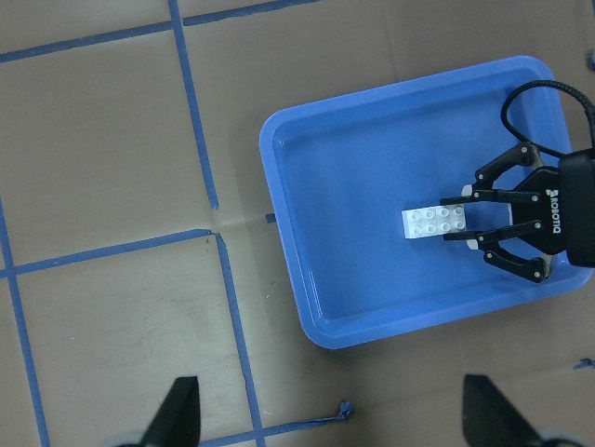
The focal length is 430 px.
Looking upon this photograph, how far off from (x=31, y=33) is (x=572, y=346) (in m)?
0.726

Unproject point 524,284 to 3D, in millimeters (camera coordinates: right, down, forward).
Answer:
(251, 69, 482)

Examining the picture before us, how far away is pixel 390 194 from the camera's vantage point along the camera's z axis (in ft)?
1.637

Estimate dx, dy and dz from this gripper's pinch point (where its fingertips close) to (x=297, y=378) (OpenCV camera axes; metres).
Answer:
(-0.016, 0.121, 0.337)

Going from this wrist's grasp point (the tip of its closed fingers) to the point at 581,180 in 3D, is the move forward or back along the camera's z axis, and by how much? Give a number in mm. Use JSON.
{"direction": "forward", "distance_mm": 174}

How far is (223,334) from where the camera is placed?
49.5 cm

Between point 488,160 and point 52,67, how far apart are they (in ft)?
1.692

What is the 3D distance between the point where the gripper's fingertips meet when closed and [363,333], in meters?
0.320

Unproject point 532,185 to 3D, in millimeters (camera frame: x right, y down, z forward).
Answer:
(203, -33, 379)

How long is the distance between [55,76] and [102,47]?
0.064 m

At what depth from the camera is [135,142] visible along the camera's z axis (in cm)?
49.5

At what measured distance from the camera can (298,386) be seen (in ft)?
1.630

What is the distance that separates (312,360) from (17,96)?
456 mm

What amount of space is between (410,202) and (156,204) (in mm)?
293

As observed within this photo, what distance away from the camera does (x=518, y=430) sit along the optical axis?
111 millimetres

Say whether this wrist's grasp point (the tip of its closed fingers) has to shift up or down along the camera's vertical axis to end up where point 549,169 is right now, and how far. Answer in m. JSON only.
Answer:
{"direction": "up", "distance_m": 0.105}

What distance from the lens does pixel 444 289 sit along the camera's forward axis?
1.640ft

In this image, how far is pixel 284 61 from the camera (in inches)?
19.63

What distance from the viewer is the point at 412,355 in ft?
1.639

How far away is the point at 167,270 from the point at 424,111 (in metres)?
0.349

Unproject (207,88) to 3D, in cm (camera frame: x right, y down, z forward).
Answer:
(-10.8, -15.5, 49.7)

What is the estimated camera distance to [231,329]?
19.51 inches
